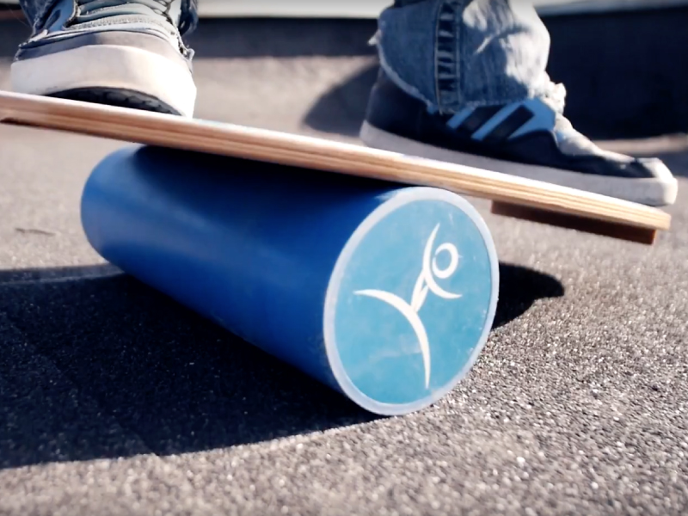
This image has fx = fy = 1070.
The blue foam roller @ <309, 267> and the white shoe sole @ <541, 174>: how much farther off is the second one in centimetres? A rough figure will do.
Around 28 centimetres
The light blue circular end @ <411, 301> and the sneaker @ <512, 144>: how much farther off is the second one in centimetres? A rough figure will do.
Around 24 centimetres
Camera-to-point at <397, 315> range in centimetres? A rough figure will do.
Around 70 centimetres
